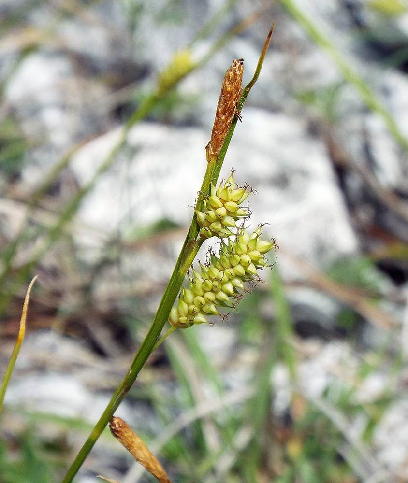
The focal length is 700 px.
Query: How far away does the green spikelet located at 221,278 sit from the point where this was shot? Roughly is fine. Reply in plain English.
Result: 8 centimetres or so.
